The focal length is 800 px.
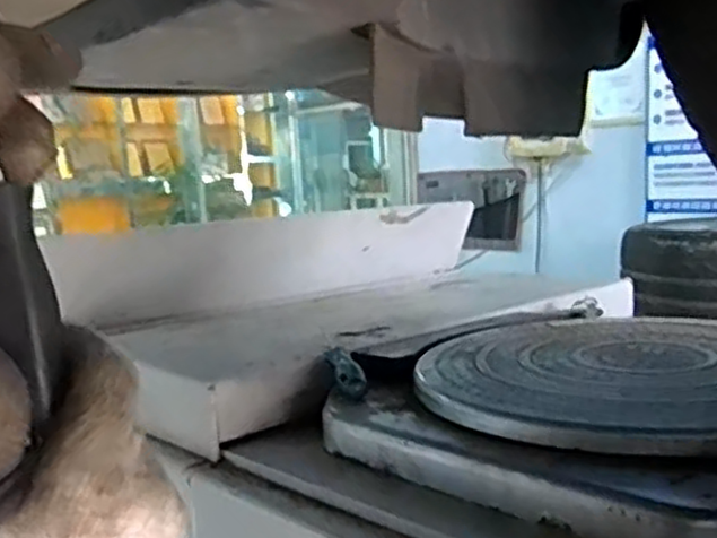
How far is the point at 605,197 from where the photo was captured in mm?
2598

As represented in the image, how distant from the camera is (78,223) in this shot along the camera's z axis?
637 millimetres

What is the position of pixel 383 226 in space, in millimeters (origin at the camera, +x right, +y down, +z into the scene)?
(33, -52, 1008)

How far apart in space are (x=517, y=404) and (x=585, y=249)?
2.243 meters

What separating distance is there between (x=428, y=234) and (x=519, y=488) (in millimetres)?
661

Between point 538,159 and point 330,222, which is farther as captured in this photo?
point 538,159

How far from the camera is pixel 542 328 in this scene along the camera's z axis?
0.687 meters

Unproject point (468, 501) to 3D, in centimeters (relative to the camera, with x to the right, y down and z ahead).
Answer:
(6.4, 13.5, 45.1)

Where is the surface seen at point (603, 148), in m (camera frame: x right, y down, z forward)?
(0.817, -0.397, 2.631)

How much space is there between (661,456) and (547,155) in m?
2.477

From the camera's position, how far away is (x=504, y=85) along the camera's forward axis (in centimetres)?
48.4

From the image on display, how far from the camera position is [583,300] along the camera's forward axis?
82.4 centimetres

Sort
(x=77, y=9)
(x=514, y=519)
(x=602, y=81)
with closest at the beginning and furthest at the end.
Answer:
(x=77, y=9) < (x=514, y=519) < (x=602, y=81)

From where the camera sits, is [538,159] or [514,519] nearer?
[514,519]

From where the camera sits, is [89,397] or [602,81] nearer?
[89,397]

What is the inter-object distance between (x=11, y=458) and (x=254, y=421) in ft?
0.995

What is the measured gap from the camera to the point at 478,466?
447 mm

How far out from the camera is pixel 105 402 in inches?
11.81

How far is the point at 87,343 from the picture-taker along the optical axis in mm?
319

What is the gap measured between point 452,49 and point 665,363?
0.902 ft

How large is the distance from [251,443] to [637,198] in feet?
7.182

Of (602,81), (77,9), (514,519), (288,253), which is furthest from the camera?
(602,81)

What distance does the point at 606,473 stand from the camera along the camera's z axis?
0.405m
